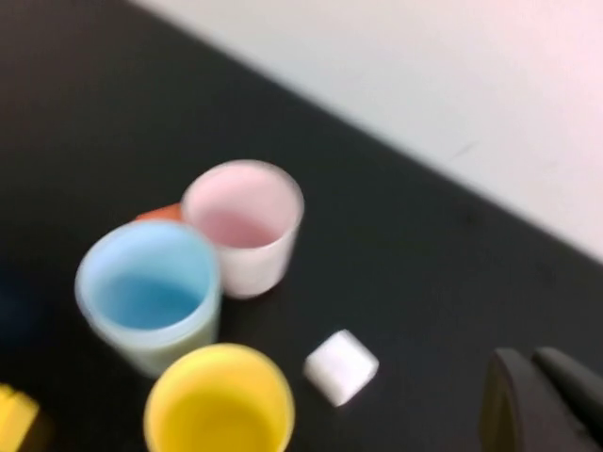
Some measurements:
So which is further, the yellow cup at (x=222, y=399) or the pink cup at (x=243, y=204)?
Probably the pink cup.

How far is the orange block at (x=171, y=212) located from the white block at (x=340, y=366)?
I get 18.6 cm.

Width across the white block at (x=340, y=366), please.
Approximately 4.3 cm.

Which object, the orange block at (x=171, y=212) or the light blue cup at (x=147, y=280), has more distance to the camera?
I think the orange block.

